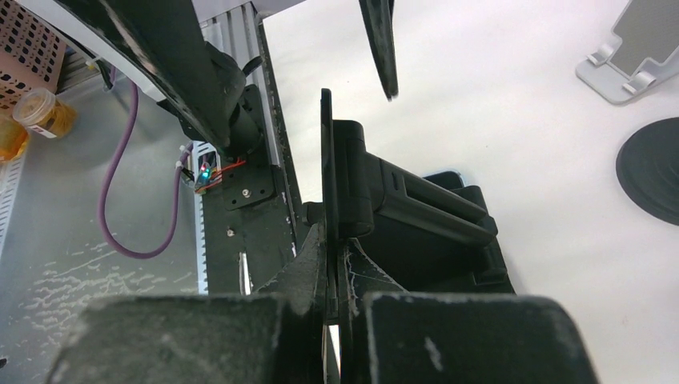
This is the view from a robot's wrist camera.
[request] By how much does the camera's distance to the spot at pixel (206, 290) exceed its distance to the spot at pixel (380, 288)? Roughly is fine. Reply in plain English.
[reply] It's 33 centimeters deeper.
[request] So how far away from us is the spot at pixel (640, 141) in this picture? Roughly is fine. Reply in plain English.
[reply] 33 centimeters, roughly.
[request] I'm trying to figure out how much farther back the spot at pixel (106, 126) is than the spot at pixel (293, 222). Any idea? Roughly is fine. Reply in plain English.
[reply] Estimated 17 centimeters.
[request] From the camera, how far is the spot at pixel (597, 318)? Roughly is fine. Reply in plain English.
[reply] 30 centimeters, roughly.
